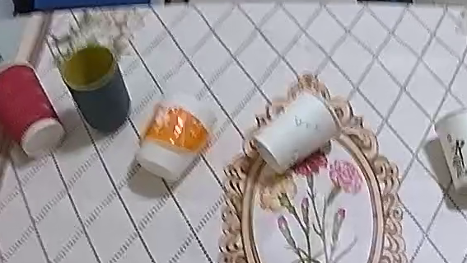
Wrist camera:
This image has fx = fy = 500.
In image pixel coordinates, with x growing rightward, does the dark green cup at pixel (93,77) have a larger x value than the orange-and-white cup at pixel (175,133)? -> no
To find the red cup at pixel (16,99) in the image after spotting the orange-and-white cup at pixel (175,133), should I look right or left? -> left
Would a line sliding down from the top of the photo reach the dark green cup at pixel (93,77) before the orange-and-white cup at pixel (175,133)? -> yes
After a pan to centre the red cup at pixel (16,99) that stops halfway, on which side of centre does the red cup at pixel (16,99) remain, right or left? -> left
